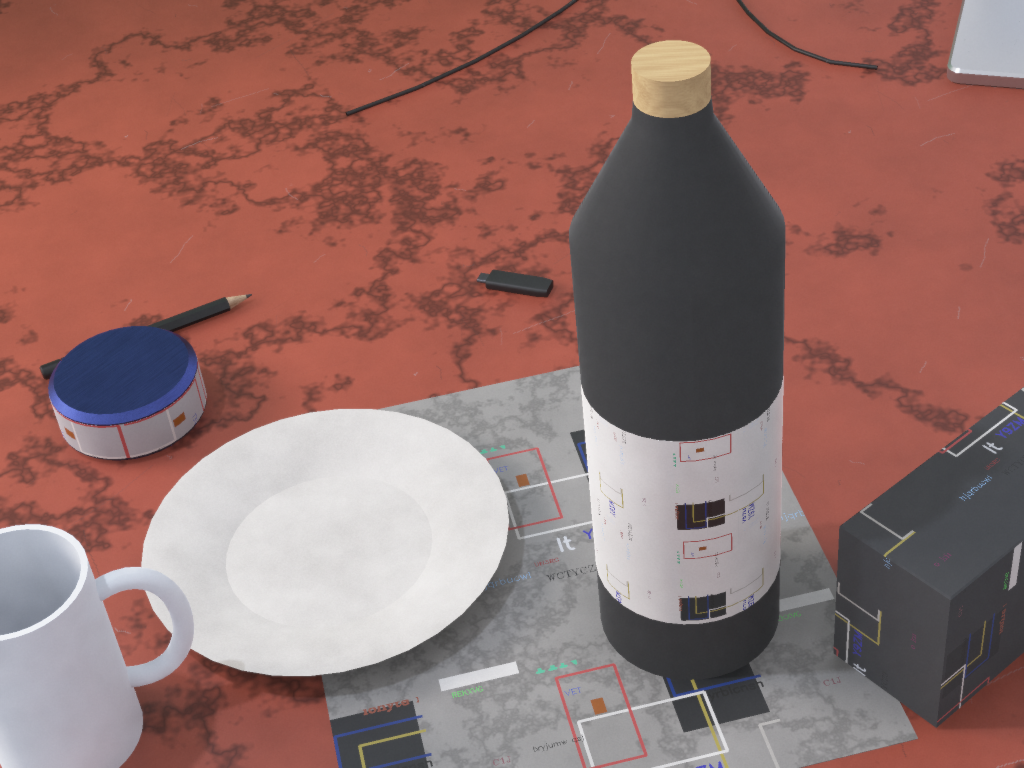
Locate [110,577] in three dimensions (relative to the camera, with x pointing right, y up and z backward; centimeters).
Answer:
(-18.0, -8.7, -78.7)

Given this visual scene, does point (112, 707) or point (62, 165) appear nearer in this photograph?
point (112, 707)

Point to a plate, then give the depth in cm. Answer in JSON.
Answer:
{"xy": [328, 540], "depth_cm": 91.9}

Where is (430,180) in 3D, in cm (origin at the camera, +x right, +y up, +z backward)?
(-5.4, 13.6, -117.2)

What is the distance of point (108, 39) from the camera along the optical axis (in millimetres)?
1358

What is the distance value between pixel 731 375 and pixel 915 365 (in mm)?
308

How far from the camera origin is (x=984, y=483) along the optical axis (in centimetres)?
79.1

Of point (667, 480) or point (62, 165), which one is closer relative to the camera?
point (667, 480)

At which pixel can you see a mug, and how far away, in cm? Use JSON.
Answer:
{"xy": [72, 654], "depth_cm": 76.9}

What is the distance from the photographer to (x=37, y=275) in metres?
1.13

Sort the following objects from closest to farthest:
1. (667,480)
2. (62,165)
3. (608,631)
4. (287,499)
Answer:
(667,480) < (608,631) < (287,499) < (62,165)

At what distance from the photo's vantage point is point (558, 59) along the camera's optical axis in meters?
1.27

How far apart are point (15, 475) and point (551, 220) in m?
0.37

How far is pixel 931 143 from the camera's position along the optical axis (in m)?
1.15

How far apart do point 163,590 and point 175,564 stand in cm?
10.7

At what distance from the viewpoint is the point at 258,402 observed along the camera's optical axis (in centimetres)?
101.5

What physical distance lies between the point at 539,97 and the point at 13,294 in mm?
387

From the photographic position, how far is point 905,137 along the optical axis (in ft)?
3.81

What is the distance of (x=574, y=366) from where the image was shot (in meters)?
1.01
